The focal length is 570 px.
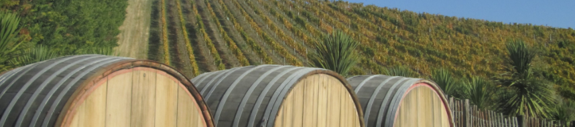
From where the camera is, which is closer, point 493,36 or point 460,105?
point 460,105

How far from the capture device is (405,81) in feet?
22.1

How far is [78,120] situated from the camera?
3.31m

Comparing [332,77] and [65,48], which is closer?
[332,77]

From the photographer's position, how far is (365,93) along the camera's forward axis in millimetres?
6571

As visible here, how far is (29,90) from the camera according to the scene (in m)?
3.43

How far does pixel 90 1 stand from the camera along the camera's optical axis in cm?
4007

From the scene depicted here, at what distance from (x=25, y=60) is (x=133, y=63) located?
18.0 ft

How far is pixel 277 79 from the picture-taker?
16.3 ft

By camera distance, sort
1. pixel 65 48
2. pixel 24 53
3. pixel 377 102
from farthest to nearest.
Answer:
pixel 65 48
pixel 24 53
pixel 377 102

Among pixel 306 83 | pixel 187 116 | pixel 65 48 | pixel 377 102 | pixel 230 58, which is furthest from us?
pixel 230 58

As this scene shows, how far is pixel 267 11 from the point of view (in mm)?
66139

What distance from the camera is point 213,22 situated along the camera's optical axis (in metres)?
58.4

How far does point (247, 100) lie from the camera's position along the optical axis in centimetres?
476

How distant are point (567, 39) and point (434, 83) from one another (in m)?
45.2

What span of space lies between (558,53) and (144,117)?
44.2 metres

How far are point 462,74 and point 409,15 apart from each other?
2736cm

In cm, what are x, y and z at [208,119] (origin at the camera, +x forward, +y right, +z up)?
(422, -58, -42)

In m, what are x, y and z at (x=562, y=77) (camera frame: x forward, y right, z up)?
(35.58, 17.56, -0.88)

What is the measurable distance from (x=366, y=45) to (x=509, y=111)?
1342 inches

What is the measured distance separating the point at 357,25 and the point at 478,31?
39.0 feet

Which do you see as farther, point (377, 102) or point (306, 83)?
point (377, 102)

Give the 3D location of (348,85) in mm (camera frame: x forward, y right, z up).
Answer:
(5586, 608, -216)
